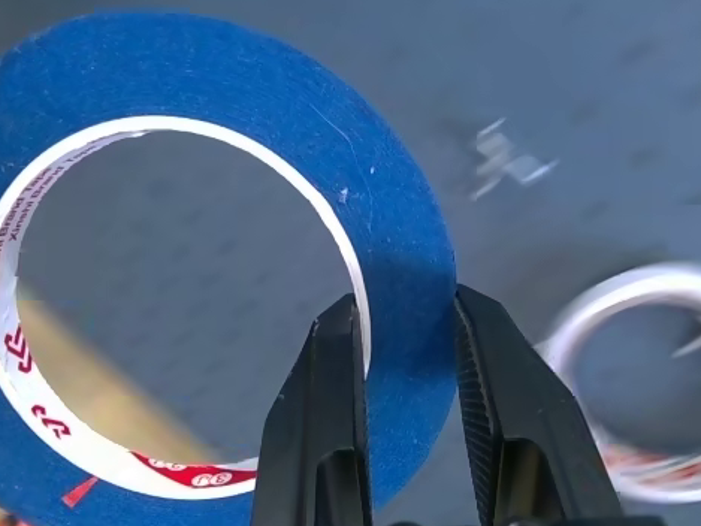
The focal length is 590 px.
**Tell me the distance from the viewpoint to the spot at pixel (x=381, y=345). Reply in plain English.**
Somewhere near 5.0 inches.

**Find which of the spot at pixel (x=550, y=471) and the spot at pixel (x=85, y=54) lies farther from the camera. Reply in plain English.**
The spot at pixel (x=85, y=54) is deeper.

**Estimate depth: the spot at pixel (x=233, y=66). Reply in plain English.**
The camera is 4.7 inches from the spot at pixel (x=233, y=66).

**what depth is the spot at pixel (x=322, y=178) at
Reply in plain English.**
The depth is 4.8 inches.

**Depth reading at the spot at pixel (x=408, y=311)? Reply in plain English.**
Roughly 5.0 inches from the viewpoint.

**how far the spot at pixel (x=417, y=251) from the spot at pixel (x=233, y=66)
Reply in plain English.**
Looks like 2.1 inches.

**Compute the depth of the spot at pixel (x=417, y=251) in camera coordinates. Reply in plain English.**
Its depth is about 4.9 inches.

